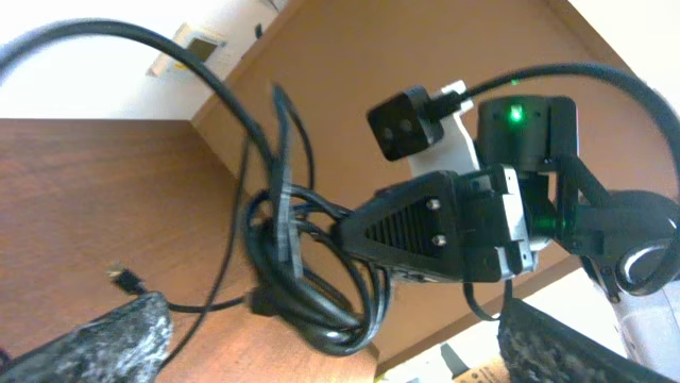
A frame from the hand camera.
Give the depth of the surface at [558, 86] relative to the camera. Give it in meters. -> 0.674m
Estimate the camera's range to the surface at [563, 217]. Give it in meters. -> 0.246m
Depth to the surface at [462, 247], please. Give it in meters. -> 0.203m
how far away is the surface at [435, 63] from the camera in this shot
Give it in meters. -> 0.752m
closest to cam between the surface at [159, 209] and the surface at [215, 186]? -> the surface at [159, 209]
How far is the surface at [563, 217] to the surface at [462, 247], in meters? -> 0.099m
